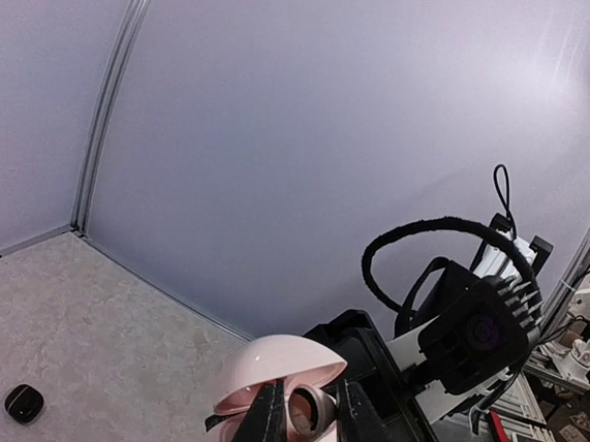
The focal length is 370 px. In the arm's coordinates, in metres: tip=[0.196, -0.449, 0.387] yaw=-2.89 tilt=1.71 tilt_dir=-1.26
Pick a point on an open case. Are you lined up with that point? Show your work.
Open case: at (283, 358)
Where the gripper would land if it went straight down: (290, 427)
Offset right in the image ~ -0.010 m
Offset up in the image ~ 0.008 m
Image right, in the arm's axes = (cos(yaw), sin(yaw)) = (cos(-2.89), sin(-2.89)) = (-0.969, -0.249)
Image up, in the arm's axes = (-sin(yaw), cos(yaw)) = (0.249, -0.969)
Move = offset right * image right + offset up * image up = -0.010 * (-0.969, -0.249) + 0.008 * (0.249, -0.969) = (0.012, -0.005) m
Target = tip + move = (0.196, -0.449) + (0.012, -0.005) = (0.208, -0.454) m
Distance to move = sqrt(0.012**2 + (-0.005)**2) = 0.013 m
Lined up (within 0.02 m)? 0.013 < 0.02, so yes
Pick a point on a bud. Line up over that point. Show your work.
Bud: at (306, 410)
Where the gripper would land if it went straight down: (290, 427)
Offset right in the image ~ 0.004 m
Offset up in the image ~ 0.007 m
Image right, in the arm's axes = (cos(yaw), sin(yaw)) = (cos(-2.89), sin(-2.89)) = (-0.969, -0.249)
Image up, in the arm's axes = (-sin(yaw), cos(yaw)) = (0.249, -0.969)
Move = offset right * image right + offset up * image up = 0.004 * (-0.969, -0.249) + 0.007 * (0.249, -0.969) = (-0.002, -0.008) m
Target = tip + move = (0.196, -0.449) + (-0.002, -0.008) = (0.194, -0.457) m
Distance to move = sqrt((-0.002)**2 + (-0.008)**2) = 0.008 m
Lined up already (within 0.02 m)? 0.008 < 0.02, so yes
